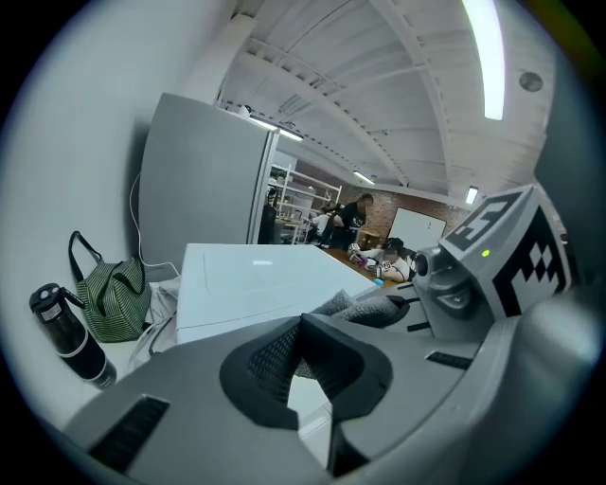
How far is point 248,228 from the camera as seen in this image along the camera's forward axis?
696mm

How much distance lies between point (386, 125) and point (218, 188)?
2.647m

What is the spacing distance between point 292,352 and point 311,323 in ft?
0.093

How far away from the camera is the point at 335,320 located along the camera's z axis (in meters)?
0.087

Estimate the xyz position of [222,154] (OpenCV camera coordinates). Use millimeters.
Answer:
(-336, -353, 507)

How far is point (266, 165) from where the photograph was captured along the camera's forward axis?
0.641 metres

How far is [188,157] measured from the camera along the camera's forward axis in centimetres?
42.6

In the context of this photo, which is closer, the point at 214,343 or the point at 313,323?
the point at 214,343

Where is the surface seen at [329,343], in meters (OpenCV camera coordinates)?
(0.015, 0.060, 0.070)

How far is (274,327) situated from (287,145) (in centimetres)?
349.8

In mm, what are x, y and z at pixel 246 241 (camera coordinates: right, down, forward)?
(-289, 13, 707)

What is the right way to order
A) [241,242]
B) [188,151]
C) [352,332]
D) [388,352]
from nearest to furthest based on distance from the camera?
[388,352], [352,332], [188,151], [241,242]

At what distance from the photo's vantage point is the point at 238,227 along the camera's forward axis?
0.657 m

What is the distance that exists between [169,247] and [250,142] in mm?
577

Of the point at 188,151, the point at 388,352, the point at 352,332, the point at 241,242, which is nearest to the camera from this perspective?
the point at 388,352

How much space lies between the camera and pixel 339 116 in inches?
68.47

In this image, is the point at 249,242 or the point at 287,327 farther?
the point at 249,242

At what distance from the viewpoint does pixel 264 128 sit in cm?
56.9

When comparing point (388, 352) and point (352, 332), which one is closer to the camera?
point (388, 352)

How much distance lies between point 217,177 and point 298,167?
11.002 ft

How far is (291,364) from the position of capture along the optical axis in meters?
0.083

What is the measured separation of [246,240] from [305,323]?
68.2cm

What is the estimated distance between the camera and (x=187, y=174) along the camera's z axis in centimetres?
44.5
